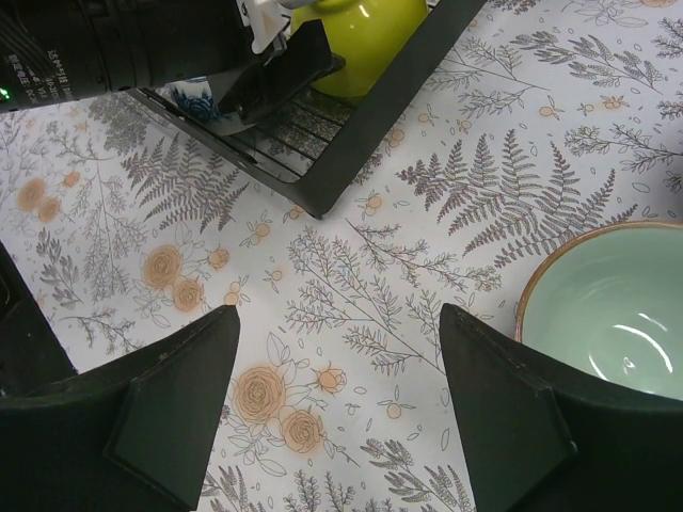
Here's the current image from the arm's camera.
The side of the gripper that the green bowl at x=368, y=31 is on is the right.
Aligning the TCP with the pale mint bowl at x=601, y=309 requires a shift to the right.
Looking down the gripper's axis, the fingertips are behind the pale mint bowl at x=601, y=309 by 2 in.
From the lens, the green bowl at x=368, y=31 is about 11 in away.
